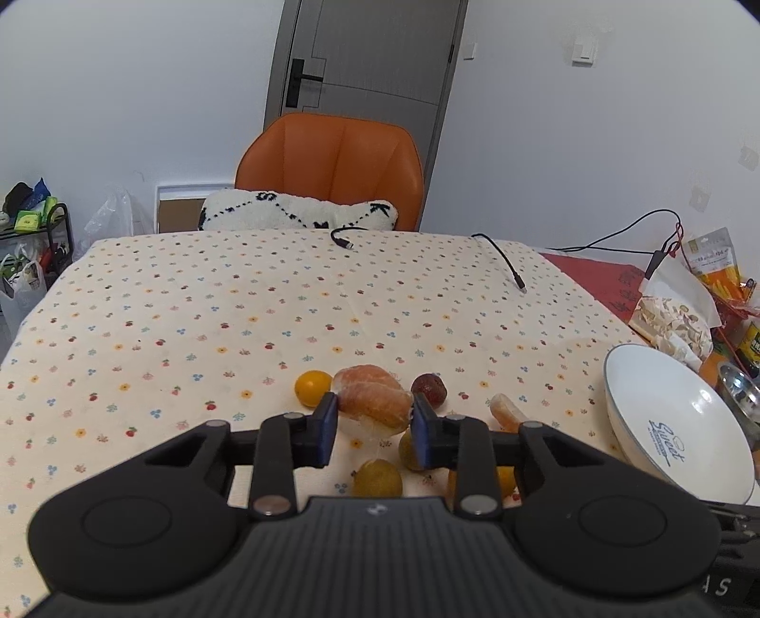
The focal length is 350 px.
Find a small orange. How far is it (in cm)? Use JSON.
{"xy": [312, 385], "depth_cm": 21.1}
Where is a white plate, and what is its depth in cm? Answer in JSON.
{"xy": [655, 439], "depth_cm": 22.4}
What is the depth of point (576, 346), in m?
0.341
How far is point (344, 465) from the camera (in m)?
0.186
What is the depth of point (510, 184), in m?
1.239
